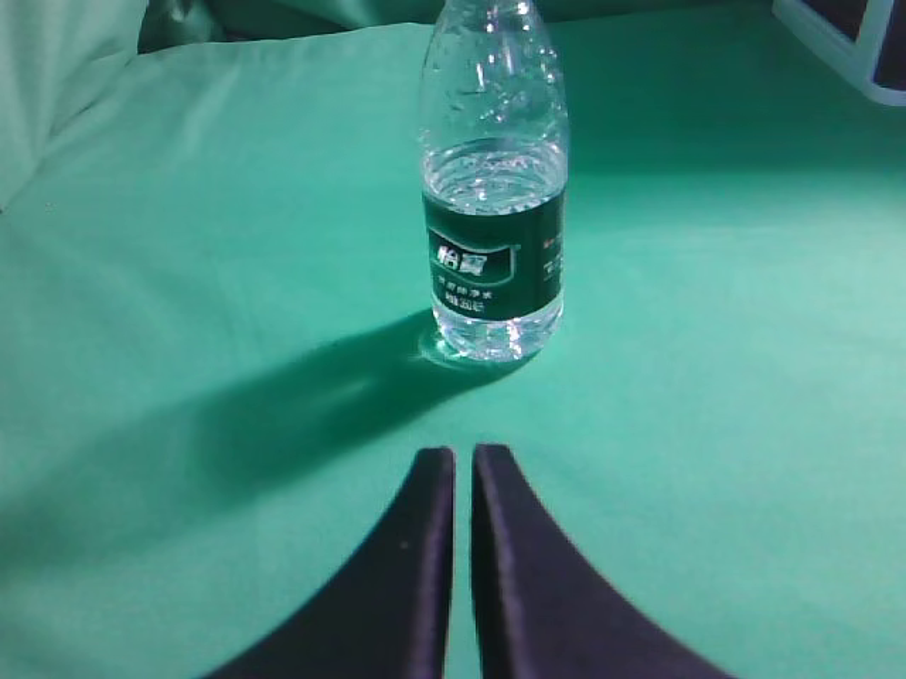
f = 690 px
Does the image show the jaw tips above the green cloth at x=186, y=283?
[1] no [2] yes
[1] no
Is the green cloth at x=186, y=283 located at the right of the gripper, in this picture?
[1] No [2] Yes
[1] No
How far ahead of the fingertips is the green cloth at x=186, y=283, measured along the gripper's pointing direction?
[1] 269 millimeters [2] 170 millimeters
[1] 269 millimeters
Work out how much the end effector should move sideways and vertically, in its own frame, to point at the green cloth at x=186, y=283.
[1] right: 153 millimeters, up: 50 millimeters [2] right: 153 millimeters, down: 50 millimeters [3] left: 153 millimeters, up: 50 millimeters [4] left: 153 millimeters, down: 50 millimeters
[4] left: 153 millimeters, down: 50 millimeters
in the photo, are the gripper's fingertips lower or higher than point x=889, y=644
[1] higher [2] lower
[1] higher
